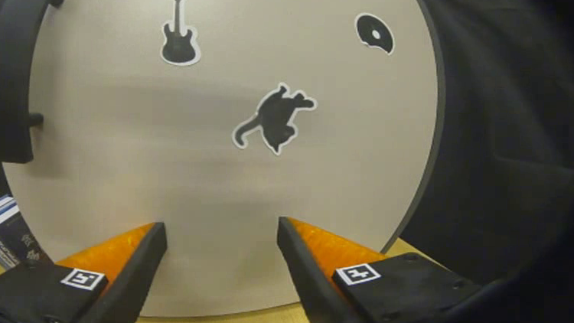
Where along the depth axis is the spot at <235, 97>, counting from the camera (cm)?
~13.3 cm
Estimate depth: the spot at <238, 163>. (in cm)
~14.8 cm
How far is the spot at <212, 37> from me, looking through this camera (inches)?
~4.6 in
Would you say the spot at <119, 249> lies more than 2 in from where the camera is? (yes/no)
yes
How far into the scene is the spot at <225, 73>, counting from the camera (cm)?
~12.6 cm
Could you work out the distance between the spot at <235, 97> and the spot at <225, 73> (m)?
~0.016 m
